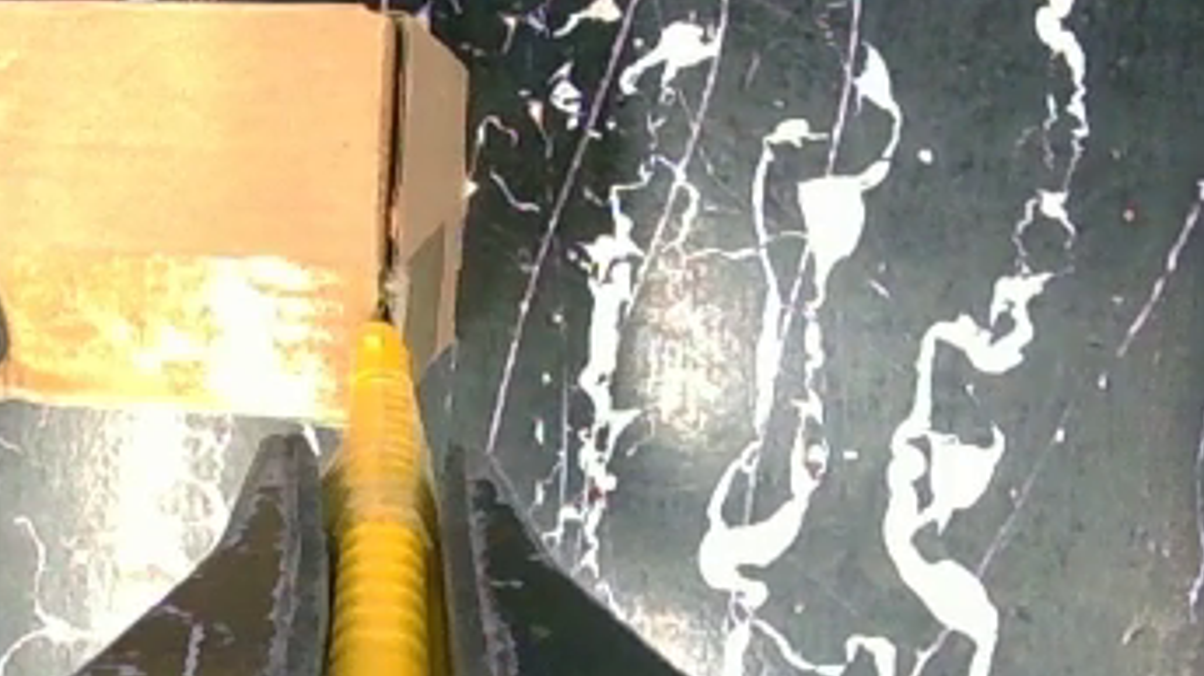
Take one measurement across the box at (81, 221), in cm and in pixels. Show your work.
True size ~ 6.1 cm
Opposite edges: (78, 404), (85, 1)
Size in pixels = sqrt((85 - 78)**2 + (404 - 1)**2) = 403 px
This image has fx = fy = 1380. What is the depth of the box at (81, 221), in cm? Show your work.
Distance = focal length * true size / size in pixels = 1380 * 6.1 / 403 = 20.9 cm
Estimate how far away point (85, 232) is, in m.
0.207
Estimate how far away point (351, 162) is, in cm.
20.1
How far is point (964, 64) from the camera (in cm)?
28.8
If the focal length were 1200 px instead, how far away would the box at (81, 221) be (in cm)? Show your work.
Distance = focal length * true size / size in pixels = 1200 * 6.1 / 403 = 18.2 cm
